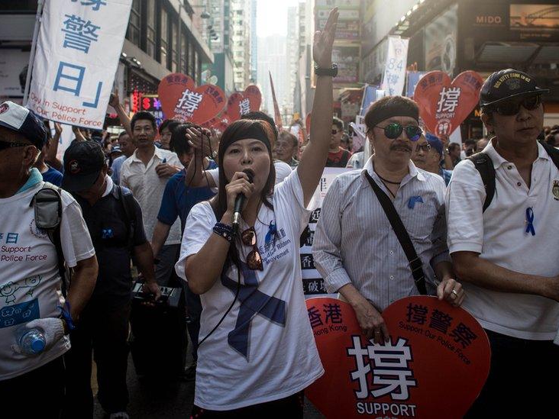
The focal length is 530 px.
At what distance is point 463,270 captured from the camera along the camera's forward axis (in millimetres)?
2455

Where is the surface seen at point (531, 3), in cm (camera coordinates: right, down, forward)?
(976, -797, 2045)

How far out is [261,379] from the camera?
2.20 metres

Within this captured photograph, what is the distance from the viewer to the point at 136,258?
166 inches

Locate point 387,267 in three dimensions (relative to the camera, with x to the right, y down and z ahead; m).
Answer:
(0.59, 0.32, 2.91)

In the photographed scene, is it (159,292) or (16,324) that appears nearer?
(16,324)

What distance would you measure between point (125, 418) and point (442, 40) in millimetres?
22197

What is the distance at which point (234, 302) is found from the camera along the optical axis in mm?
2229

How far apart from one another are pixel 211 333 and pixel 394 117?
162cm

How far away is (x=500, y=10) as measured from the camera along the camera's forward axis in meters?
20.5

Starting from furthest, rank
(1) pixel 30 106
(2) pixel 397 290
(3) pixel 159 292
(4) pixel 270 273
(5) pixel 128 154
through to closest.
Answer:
(5) pixel 128 154 > (1) pixel 30 106 > (3) pixel 159 292 > (2) pixel 397 290 > (4) pixel 270 273

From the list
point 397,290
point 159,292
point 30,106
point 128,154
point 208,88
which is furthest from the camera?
point 208,88

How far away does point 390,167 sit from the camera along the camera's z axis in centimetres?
309

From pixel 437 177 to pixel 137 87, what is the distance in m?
23.8

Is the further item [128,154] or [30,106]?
[128,154]

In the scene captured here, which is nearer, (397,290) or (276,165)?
(397,290)

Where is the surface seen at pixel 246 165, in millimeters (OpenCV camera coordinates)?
(-146, -192, 2342)

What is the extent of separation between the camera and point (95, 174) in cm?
384

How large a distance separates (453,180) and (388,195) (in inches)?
20.1

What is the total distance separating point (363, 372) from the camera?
8.96ft

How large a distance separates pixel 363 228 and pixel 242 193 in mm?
1028

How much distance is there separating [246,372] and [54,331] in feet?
3.24

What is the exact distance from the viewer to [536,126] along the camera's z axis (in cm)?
246
